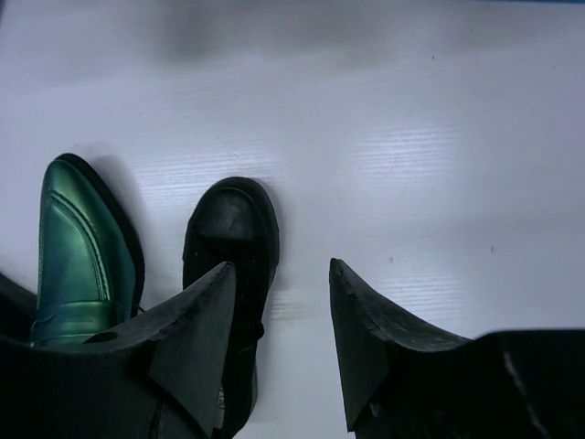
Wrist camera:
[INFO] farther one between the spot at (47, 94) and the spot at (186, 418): spot at (47, 94)
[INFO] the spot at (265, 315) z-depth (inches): 14.2
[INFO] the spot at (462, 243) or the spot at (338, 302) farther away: spot at (462, 243)
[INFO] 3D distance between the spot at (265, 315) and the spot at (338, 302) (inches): 9.8
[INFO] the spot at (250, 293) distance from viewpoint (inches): 12.3
